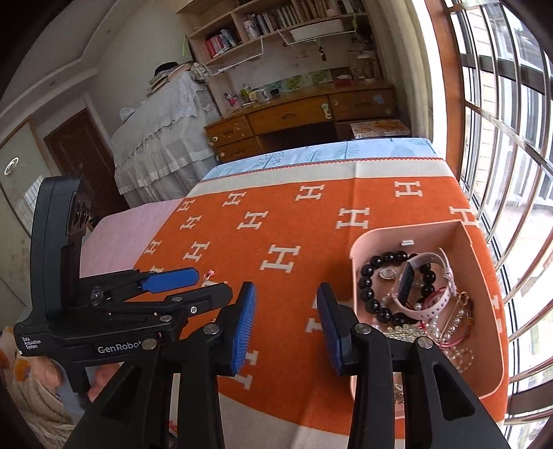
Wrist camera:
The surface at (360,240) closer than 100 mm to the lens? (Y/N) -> N
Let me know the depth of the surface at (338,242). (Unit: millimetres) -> 274 mm
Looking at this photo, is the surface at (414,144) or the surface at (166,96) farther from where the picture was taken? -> The surface at (166,96)
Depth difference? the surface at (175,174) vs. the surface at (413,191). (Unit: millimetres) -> 1178 mm
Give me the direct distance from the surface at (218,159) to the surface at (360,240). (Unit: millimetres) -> 1429 mm
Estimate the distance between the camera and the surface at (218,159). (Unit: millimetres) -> 1392 mm
